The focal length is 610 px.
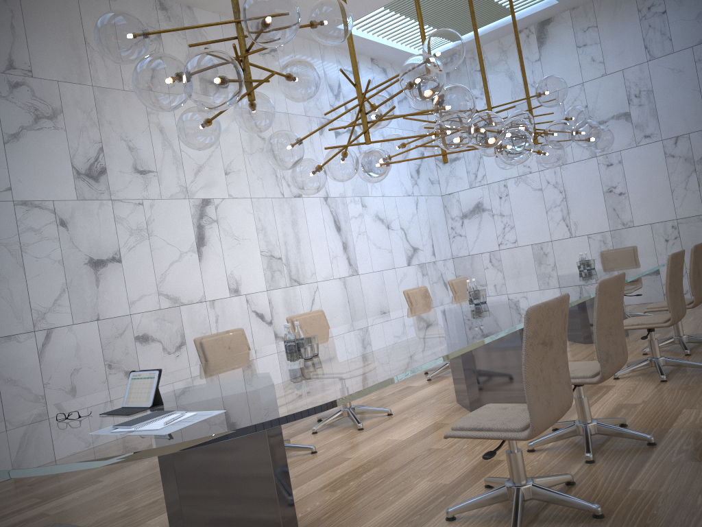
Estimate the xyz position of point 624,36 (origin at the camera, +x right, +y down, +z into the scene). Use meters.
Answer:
(4.35, -3.60, 9.65)

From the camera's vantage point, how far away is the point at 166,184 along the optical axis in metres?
7.10

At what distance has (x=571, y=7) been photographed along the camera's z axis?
33.0ft

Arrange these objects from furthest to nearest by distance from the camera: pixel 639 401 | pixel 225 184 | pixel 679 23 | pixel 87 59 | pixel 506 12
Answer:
pixel 506 12, pixel 679 23, pixel 225 184, pixel 87 59, pixel 639 401

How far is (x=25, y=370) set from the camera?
562cm

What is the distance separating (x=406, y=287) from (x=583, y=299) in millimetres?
6478

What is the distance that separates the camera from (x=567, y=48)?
1021cm

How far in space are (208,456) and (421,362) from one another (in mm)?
1029

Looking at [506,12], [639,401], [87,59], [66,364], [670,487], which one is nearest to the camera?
[670,487]

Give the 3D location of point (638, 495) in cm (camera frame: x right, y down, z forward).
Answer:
(136, 109, 287)

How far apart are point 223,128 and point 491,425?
6111mm

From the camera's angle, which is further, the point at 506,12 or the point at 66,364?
the point at 506,12

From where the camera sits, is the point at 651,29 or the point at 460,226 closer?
the point at 651,29

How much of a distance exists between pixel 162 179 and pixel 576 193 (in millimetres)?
6871

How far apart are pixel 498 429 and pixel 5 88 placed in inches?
221

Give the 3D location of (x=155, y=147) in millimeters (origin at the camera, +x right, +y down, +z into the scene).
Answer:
(-2266, -1350, 7063)

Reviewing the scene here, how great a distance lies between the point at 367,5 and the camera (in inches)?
341

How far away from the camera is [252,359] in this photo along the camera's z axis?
3910 millimetres

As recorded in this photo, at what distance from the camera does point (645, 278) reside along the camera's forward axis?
32.1ft

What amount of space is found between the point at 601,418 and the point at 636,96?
7.43 meters

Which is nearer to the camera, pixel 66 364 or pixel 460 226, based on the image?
pixel 66 364

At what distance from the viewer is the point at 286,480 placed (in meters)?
2.80

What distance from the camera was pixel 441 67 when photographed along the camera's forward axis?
3.67 m
